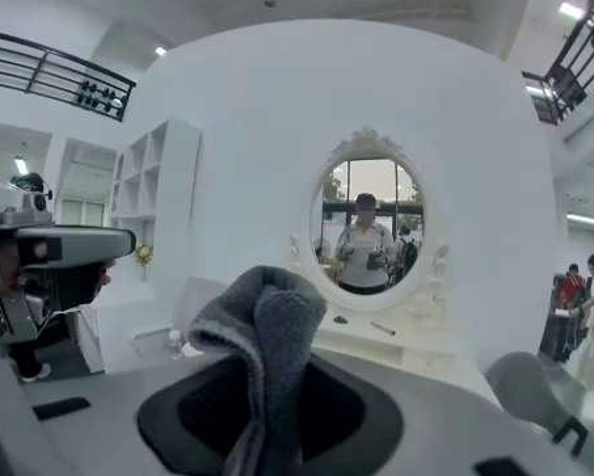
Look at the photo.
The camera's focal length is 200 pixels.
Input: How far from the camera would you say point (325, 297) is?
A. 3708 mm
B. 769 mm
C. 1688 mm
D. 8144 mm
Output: B. 769 mm
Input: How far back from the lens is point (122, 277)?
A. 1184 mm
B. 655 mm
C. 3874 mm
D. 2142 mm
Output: A. 1184 mm
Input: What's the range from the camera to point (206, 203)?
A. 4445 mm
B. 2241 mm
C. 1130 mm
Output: C. 1130 mm
